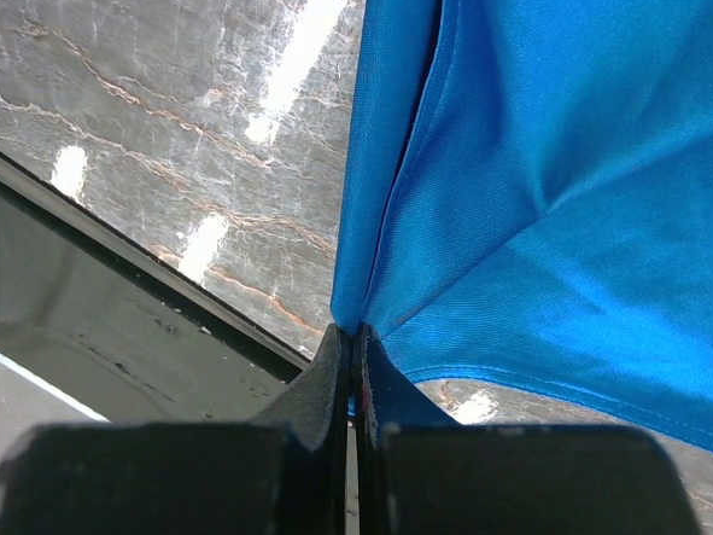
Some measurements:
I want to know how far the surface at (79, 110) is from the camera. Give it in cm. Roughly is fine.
20 cm

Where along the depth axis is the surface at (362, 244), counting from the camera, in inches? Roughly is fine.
8 in

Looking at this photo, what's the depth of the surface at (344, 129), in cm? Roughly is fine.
17 cm

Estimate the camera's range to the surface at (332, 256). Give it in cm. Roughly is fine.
20 cm

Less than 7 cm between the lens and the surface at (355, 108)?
No

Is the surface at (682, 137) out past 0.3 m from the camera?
No

